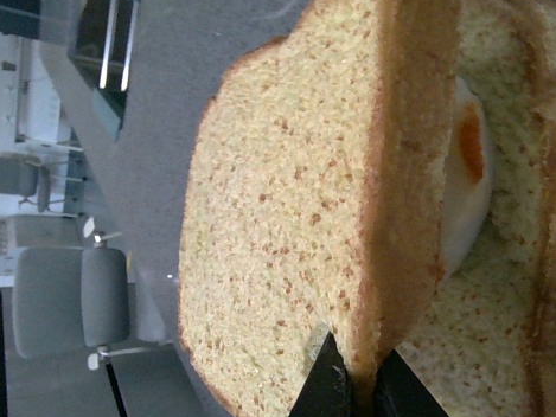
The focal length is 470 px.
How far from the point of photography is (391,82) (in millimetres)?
80

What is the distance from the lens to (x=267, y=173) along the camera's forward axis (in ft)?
0.436

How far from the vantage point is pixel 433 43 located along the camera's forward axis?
8.2cm

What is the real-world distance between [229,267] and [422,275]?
0.269ft

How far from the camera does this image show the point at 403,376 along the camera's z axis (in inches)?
3.08

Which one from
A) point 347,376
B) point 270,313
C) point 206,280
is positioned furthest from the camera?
point 206,280

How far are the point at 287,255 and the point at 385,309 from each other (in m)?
0.040

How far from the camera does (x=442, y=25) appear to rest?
8.3 cm

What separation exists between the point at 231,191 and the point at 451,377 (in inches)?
3.47

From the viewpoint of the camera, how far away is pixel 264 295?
12.8cm

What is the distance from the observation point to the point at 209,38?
1.264 feet

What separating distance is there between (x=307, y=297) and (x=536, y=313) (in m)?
0.059

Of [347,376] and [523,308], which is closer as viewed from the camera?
[347,376]

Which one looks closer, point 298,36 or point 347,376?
point 347,376

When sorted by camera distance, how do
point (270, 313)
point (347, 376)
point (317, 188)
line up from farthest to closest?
1. point (270, 313)
2. point (317, 188)
3. point (347, 376)

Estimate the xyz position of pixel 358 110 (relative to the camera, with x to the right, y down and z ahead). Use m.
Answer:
(0.015, -0.018, 0.087)

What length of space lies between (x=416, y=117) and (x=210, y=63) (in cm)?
32.6

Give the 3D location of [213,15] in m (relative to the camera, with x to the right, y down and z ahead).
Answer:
(-0.049, -0.150, 0.379)

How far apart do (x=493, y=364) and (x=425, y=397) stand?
0.053 meters

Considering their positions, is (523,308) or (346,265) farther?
(523,308)

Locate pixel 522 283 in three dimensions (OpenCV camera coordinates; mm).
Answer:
(62, 19, 116)

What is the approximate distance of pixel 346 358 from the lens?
82 mm

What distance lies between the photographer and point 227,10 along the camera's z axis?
35.5 cm
